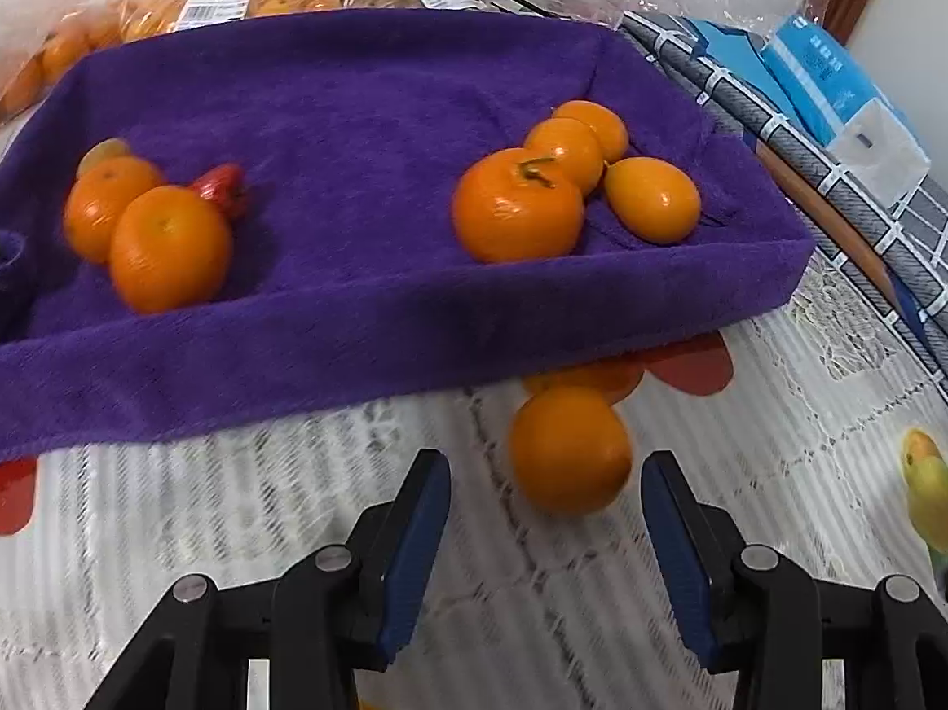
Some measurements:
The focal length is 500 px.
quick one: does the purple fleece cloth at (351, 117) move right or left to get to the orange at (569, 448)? right
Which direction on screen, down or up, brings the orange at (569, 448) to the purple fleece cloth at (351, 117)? up
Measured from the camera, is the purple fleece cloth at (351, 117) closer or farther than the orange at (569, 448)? farther
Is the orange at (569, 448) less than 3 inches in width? Yes
